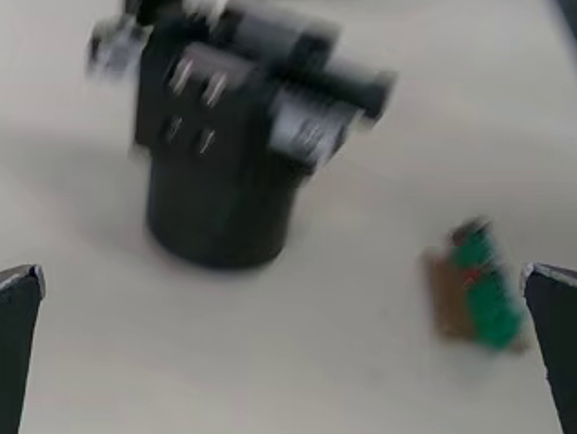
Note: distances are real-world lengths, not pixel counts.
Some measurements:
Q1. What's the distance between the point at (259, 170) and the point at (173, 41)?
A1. Approximately 1.6 inches.

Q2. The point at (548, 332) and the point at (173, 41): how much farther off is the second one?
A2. Approximately 3.6 inches.

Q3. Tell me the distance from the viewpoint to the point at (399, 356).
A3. Approximately 8.3 inches.

